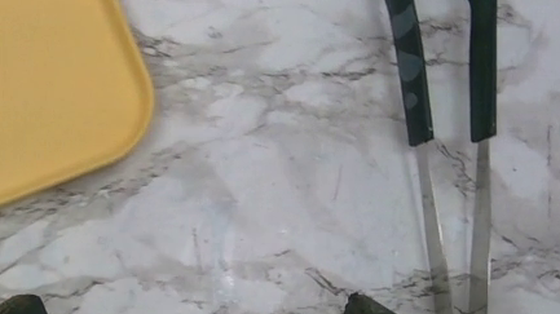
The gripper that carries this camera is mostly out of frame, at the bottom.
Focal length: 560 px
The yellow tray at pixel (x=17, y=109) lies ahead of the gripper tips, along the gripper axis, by 14.5 cm.
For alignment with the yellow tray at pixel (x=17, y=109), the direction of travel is left.
